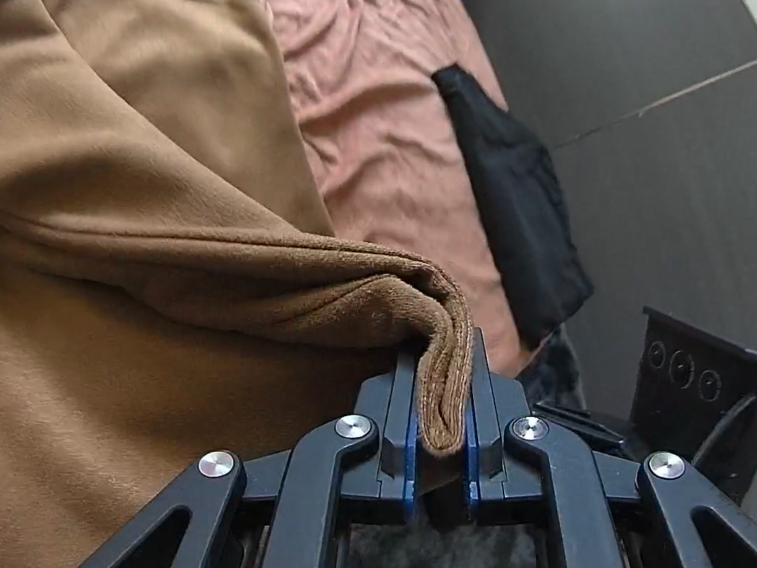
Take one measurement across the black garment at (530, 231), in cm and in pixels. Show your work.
Actual span ≈ 32.5 cm
Edges: (482, 87), (561, 324)
Apparent span = sqrt((561 - 482)^2 + (324 - 87)^2) = 250 px
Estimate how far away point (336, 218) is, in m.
0.299
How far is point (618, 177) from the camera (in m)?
1.350
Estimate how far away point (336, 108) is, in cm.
33.6
